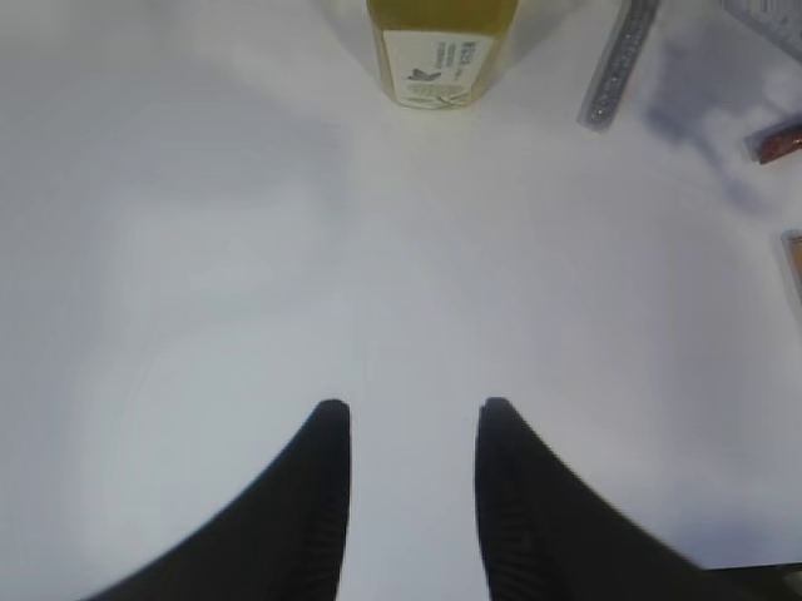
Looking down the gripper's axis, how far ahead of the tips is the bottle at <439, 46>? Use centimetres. Along the gripper's pointing direction, the bottle at <439, 46> lies ahead of the fingertips by 16.7 centimetres.
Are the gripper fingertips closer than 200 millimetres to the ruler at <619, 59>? No
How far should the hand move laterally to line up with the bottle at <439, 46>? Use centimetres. Measured sideways from the fingers, the position of the bottle at <439, 46> is 1.2 centimetres to the right.
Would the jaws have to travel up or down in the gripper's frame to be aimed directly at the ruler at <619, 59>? In the end effector's frame, the vertical direction toward the ruler at <619, 59> is up.
